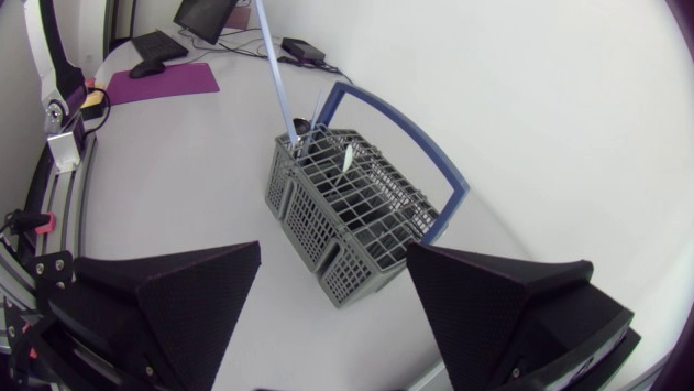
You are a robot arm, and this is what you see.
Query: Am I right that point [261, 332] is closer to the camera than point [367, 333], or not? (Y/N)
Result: Y
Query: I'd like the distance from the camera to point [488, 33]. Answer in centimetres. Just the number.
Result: 52.1
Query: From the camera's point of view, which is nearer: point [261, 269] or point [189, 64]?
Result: point [261, 269]
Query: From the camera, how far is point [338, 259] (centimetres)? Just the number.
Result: 27.1
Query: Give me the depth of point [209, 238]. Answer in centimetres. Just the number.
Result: 30.3
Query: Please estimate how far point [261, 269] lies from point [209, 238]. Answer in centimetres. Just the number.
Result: 8.4
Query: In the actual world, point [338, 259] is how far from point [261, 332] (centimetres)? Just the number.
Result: 12.8
